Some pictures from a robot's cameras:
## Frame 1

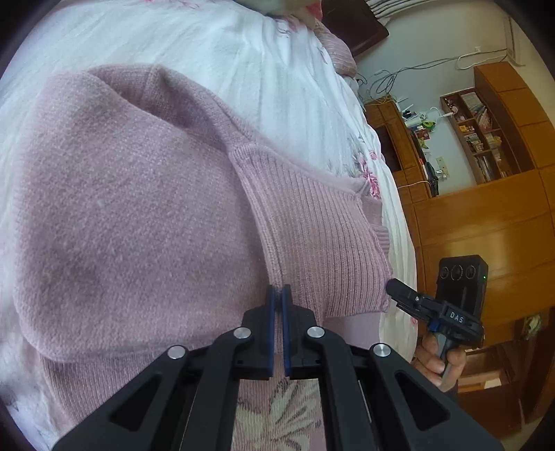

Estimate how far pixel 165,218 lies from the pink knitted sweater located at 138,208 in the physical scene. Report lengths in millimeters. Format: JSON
{"estimate_mm": 17}

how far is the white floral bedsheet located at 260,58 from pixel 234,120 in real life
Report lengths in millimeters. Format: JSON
{"estimate_mm": 216}

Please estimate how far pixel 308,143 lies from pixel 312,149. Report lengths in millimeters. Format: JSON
{"estimate_mm": 12}

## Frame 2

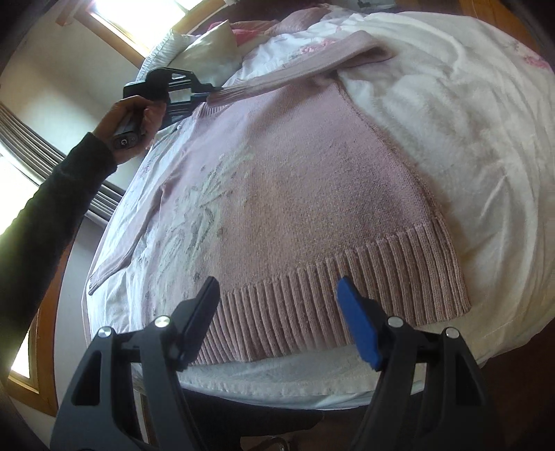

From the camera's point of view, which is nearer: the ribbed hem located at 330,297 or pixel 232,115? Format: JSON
{"estimate": "ribbed hem located at 330,297"}

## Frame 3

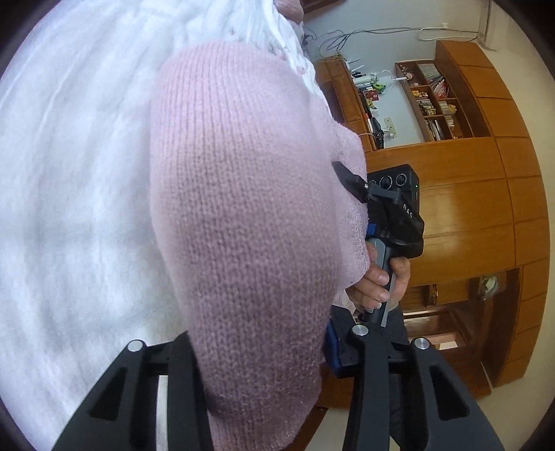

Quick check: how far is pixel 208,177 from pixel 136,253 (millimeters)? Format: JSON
{"estimate_mm": 77}

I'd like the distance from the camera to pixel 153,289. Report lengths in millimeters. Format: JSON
{"estimate_mm": 108}

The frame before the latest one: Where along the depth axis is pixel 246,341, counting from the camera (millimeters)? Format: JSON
{"estimate_mm": 184}

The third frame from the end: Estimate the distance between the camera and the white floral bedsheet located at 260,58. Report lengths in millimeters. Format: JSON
{"estimate_mm": 251}

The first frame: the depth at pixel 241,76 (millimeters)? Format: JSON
{"estimate_mm": 217}

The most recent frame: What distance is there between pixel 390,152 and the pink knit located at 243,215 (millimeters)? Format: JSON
{"estimate_mm": 1828}

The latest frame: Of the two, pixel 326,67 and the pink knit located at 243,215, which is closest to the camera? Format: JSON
{"estimate": "pink knit located at 243,215"}

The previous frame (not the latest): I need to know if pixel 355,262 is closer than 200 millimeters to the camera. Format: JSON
{"estimate": true}

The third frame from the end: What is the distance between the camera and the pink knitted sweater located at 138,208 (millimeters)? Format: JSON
{"estimate_mm": 95}

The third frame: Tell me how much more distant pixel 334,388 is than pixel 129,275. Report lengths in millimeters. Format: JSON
{"estimate_mm": 1655}

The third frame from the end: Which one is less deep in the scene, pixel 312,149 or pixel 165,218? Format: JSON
{"estimate": "pixel 165,218"}

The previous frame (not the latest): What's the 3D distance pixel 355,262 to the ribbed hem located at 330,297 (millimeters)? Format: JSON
{"estimate_mm": 35}

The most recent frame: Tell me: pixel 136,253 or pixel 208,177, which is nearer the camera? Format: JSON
{"estimate": "pixel 208,177"}

